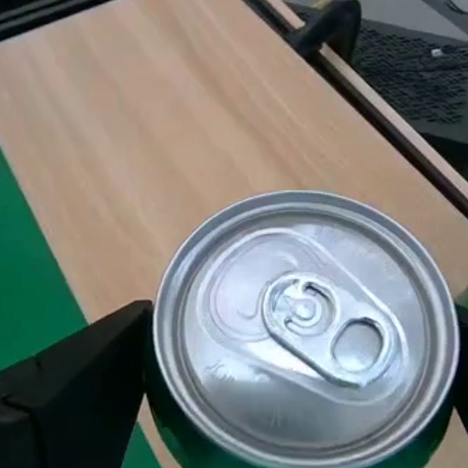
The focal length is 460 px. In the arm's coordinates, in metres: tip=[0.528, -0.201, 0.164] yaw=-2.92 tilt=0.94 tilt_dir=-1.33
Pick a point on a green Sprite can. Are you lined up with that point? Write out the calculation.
Green Sprite can: at (306, 326)
Going straight down, the gripper lands at: (298, 318)
Error right in the picture ≈ 0.001 m
Error up in the picture ≈ -0.011 m
Picture right, in the arm's axes = (cos(yaw), sin(yaw)) = (cos(-2.92), sin(-2.92)) = (-0.976, -0.220)
Picture up, in the arm's axes = (-sin(yaw), cos(yaw)) = (0.220, -0.976)
Move = error right × picture right + error up × picture up = 0.001 × (-0.976, -0.220) + (-0.011) × (0.220, -0.976) = (-0.003, 0.011) m
Target = tip + move = (0.528, -0.201) + (-0.003, 0.011) = (0.525, -0.190) m
Distance to move = √((-0.003)² + 0.011²) = 0.011 m
Lined up (within 0.02 m)? 0.011 < 0.02, so yes
